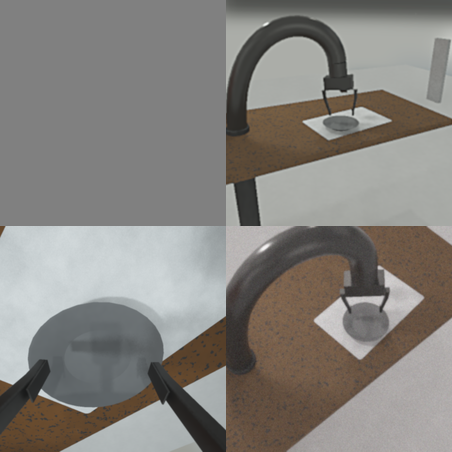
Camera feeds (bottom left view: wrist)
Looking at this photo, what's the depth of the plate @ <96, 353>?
13.8 centimeters
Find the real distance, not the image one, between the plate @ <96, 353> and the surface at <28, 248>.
11.3 centimeters
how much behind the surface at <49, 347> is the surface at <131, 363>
4.3 centimeters
